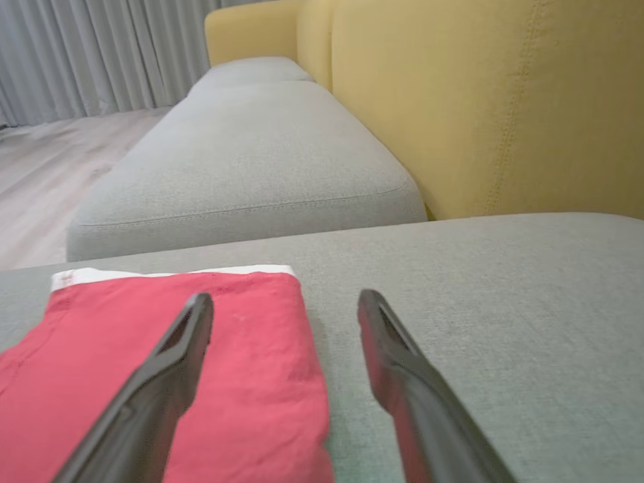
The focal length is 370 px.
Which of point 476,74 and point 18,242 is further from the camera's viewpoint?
point 18,242

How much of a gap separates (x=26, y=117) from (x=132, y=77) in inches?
40.93

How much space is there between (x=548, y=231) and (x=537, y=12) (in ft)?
0.771

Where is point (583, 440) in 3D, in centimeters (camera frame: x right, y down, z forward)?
(11.8, 9.0, 16.8)

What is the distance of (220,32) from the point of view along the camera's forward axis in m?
2.523

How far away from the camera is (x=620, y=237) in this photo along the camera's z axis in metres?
0.357

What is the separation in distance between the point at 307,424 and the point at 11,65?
159.28 inches

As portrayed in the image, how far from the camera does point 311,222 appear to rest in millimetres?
527

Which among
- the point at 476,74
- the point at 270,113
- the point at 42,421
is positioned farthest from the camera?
the point at 270,113

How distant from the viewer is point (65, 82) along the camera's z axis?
2.987 metres

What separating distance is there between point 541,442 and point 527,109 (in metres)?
0.398

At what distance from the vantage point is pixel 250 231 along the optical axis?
1.699 ft

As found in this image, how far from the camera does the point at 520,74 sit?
0.444 meters

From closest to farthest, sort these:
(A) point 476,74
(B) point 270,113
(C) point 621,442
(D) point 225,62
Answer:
(C) point 621,442, (A) point 476,74, (B) point 270,113, (D) point 225,62

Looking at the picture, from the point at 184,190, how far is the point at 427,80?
1.361ft

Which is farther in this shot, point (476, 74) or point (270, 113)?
point (270, 113)

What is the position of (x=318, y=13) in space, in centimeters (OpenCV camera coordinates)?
(-2.1, -90.5, 154.3)

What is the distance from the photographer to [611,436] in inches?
6.66

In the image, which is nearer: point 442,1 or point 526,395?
point 526,395

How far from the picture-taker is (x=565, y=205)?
0.505 m

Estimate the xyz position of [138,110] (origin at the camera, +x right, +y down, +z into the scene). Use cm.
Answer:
(-159.5, -113.9, 312.3)

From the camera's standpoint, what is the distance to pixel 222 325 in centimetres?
19.0

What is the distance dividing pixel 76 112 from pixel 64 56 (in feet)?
1.441
